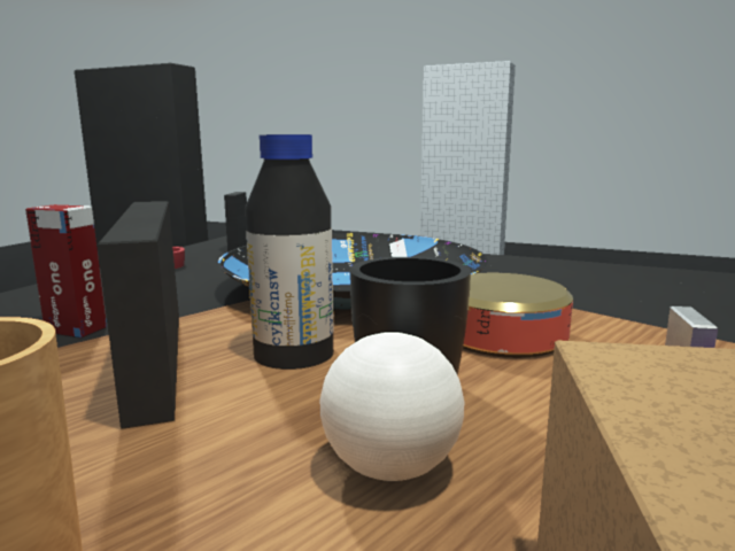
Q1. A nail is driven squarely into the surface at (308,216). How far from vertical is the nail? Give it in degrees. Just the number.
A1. 89

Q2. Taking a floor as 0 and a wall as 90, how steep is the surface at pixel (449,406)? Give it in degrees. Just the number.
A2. 74

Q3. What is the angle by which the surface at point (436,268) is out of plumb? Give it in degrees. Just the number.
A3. 1

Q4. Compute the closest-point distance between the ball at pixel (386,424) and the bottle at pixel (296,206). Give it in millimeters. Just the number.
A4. 82

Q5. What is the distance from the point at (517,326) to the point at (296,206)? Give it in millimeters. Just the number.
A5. 148

